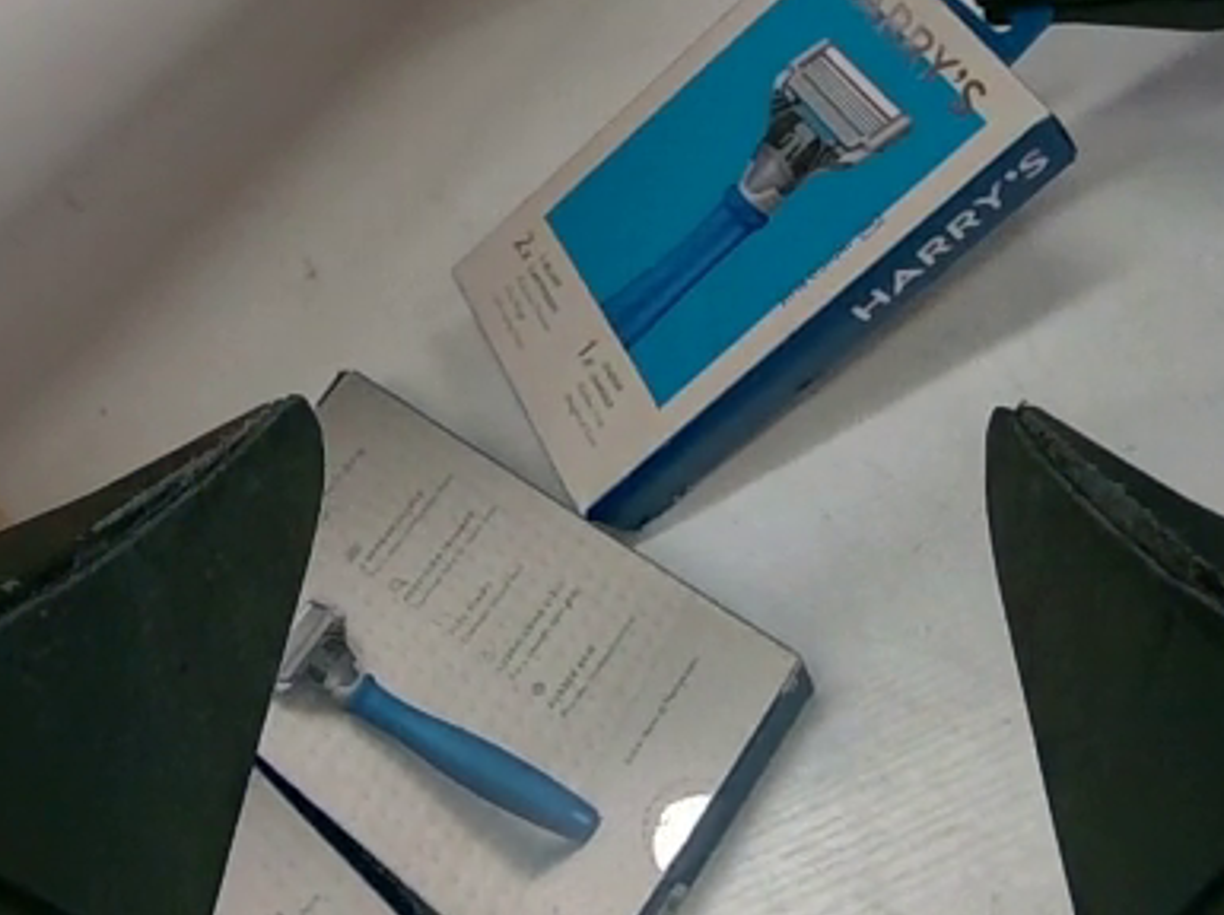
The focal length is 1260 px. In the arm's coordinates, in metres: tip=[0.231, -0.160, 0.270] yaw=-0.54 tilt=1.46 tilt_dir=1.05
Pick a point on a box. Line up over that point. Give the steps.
Box: pixel (844, 138)
Spot straight below the gripper: (845, 817)
Gap right in the image ≈ 0.015 m
Gap up in the image ≈ 0.179 m
Image right, in the arm's axes = (cos(yaw), sin(yaw)) = (cos(-0.54), sin(-0.54)) = (0.858, -0.514)
Image up, in the arm's axes = (-sin(yaw), cos(yaw)) = (0.514, 0.858)
Move = gap right * image right + gap up * image up = 0.015 * (0.858, -0.514) + 0.179 * (0.514, 0.858) = (0.105, 0.146) m
New position = tip + move = (0.231, -0.160) + (0.105, 0.146) = (0.336, -0.014) m
Distance to move = sqrt(0.105^2 + 0.146^2) = 0.180 m
Lined up before the move (within 0.02 m)? 0.180 >= 0.02, so no
